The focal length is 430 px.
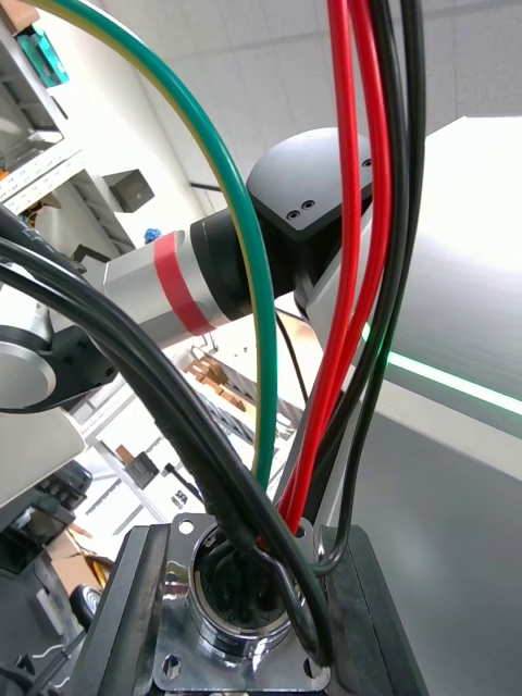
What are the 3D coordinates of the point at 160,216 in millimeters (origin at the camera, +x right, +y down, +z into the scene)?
(-692, -926, 3043)

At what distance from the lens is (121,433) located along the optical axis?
2789 mm

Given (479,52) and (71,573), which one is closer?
(479,52)

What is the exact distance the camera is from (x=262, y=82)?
2.22m

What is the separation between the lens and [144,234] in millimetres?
2822

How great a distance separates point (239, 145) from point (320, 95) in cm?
73.8

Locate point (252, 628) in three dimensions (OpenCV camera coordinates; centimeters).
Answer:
(-0.1, 5.7, 8.5)

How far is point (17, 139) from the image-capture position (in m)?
2.38

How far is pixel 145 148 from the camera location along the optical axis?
2.85 metres

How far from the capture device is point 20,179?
82.63 inches

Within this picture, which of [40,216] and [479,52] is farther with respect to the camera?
[40,216]

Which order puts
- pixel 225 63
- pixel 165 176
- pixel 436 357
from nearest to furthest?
1. pixel 436 357
2. pixel 225 63
3. pixel 165 176

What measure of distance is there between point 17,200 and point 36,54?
69.6 centimetres

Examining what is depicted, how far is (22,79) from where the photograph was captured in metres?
2.10

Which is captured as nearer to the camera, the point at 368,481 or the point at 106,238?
the point at 368,481

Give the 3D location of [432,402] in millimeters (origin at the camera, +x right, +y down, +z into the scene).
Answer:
(59, 19, 144)

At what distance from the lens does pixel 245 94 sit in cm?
235.2

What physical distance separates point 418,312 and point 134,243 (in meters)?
2.82

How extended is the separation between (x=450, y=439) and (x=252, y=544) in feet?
0.28

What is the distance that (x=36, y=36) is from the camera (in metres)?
1.98

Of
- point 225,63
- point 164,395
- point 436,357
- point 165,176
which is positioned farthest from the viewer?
point 165,176

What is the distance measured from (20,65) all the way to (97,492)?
2366mm

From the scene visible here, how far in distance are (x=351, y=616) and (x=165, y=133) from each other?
3.34 metres
